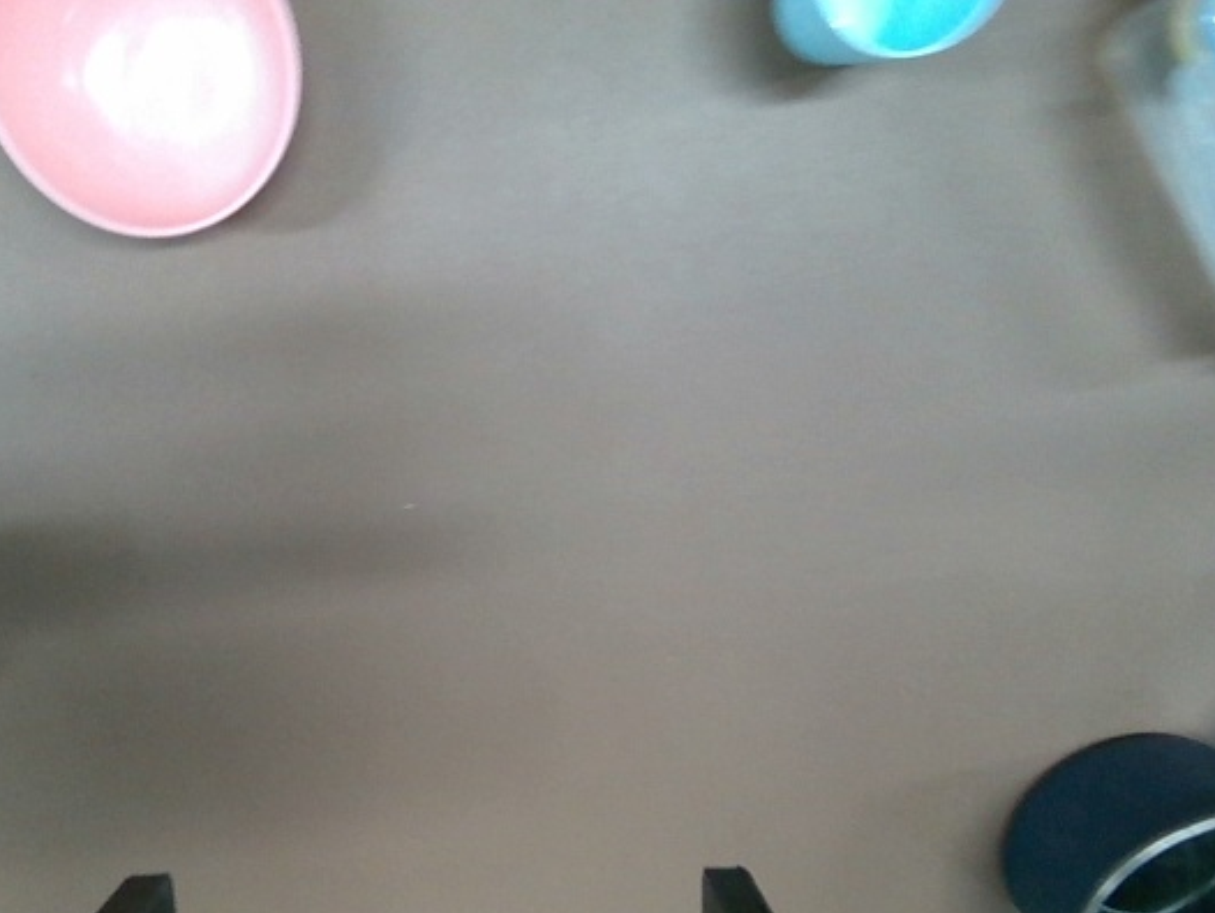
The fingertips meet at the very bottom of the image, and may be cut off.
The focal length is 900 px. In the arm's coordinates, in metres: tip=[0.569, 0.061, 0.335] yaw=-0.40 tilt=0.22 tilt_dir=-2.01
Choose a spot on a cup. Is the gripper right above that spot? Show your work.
Cup: pixel (832, 33)
Going straight down, the gripper lands at: (481, 458)
Error right in the image ≈ 0.150 m
Error up in the image ≈ 0.193 m
Image right, in the arm's axes = (cos(yaw), sin(yaw)) = (cos(-0.40), sin(-0.40)) = (0.921, -0.389)
Image up, in the arm's axes = (-sin(yaw), cos(yaw)) = (0.389, 0.921)
Move = error right × image right + error up × image up = 0.150 × (0.921, -0.389) + 0.193 × (0.389, 0.921) = (0.213, 0.119) m
Goal = tip + move = (0.569, 0.061) + (0.213, 0.119) = (0.782, 0.180) m
Distance to move = √(0.213² + 0.119²) = 0.244 m
Lined up (within 0.02 m)? 0.244 ≥ 0.02, so no
